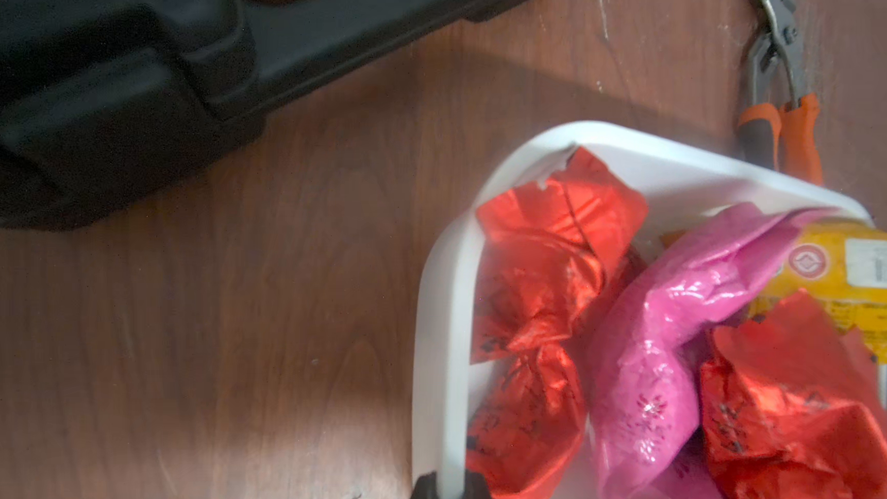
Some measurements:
Input: What side-to-side motion aligns the claw with the black case at (128,71)? Report lengths in m.
Output: 0.060 to the left
Input: gripper has to go right for the pliers at (770,127)? (yes/no)
Output: Yes.
Input: How far is the black case at (128,71) beyond where the jaws currently end, along the gripper axis? Report lengths in m. Number only.
Output: 0.012
Input: Along the approach axis only, how far from the fingertips to the pliers at (770,127)? Report lengths in m. Number only.
Output: 0.178
